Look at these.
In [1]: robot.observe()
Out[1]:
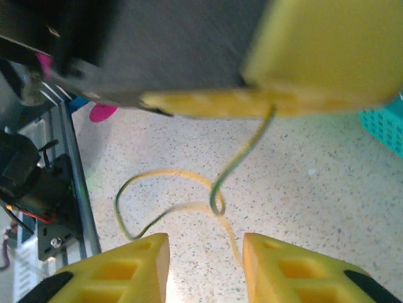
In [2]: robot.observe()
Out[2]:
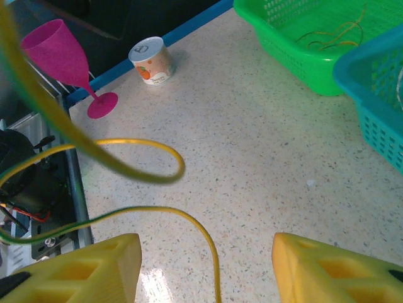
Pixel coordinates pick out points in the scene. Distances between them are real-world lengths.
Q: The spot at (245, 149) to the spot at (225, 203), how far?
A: about 8.4 cm
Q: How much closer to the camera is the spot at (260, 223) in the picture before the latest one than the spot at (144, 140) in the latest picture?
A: 13.9 cm
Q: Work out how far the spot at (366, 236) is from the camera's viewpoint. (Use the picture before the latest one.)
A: about 23.7 cm
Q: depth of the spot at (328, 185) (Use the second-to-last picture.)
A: about 27.7 cm
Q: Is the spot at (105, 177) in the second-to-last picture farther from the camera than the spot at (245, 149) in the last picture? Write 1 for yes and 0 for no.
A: 1
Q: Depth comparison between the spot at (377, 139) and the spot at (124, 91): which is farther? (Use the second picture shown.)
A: the spot at (124, 91)
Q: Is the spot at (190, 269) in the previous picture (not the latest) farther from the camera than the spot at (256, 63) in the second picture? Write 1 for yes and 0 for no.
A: 0
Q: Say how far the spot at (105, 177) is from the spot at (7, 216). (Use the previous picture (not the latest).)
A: about 21.4 cm
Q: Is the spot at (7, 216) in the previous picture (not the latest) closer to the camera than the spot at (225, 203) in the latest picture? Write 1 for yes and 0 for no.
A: 0
